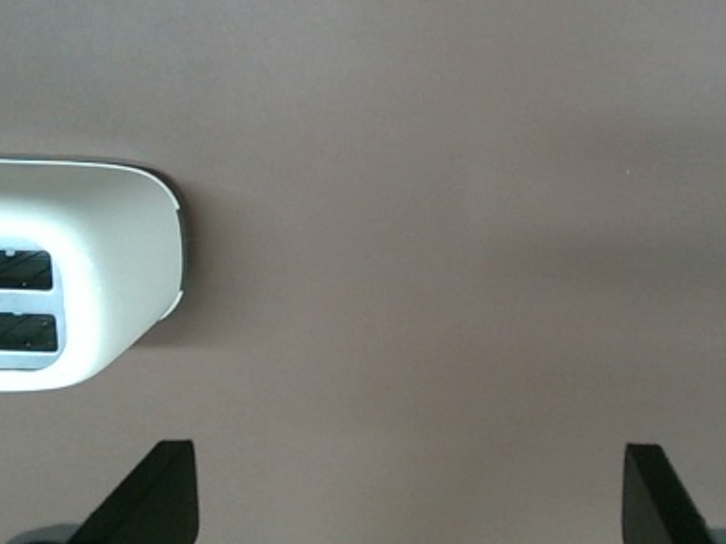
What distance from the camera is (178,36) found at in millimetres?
589

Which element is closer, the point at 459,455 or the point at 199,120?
the point at 199,120

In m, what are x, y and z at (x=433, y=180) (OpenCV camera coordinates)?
(0.059, -0.077, 0.603)

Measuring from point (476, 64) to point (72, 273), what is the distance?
33.4cm

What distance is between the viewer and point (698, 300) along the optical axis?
0.610 m

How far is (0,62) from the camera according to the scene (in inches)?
23.94

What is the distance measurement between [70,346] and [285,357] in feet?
0.662

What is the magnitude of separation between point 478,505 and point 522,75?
0.394 meters

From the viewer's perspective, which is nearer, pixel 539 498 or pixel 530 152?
pixel 530 152

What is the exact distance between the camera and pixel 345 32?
57.6 cm

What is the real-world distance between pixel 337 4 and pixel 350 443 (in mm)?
383

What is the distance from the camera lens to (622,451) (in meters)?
0.656

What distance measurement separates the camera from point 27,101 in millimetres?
615

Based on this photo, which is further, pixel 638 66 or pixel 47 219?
pixel 638 66

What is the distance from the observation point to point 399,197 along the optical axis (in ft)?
1.999

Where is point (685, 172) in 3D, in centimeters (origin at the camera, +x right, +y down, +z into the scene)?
(27.3, -8.3, 58.1)

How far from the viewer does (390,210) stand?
0.613 meters
